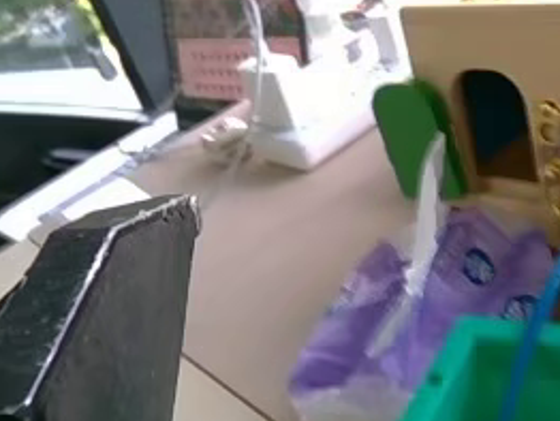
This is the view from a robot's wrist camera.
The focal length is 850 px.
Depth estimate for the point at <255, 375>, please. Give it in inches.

18.9 inches

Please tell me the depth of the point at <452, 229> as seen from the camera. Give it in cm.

46.5 centimetres

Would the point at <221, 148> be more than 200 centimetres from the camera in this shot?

no

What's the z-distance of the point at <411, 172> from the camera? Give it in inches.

21.4 inches

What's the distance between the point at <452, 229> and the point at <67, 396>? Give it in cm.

41.4 centimetres

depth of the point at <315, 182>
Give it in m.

0.690 metres

